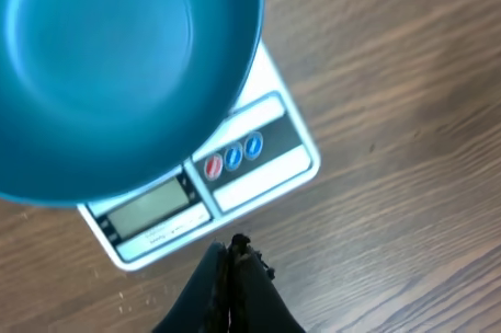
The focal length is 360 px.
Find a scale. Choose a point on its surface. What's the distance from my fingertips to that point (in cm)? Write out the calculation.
Where the fingertips would meet: at (231, 262), depth ≈ 9.5 cm
Scale: at (257, 159), depth ≈ 22.6 cm
Forward = object depth - fingertip depth = 22.6 - 9.5 = 13.1 cm
Right of the fingertips ≈ 1.5 cm
Down from the fingertips ≈ -1.9 cm
Total distance = √(forward² + right² + down²) = √(13.1² + 1.5² + (-1.9)²) = 13.3 cm
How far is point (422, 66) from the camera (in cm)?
23.8
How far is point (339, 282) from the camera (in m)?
0.249
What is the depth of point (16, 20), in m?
0.197
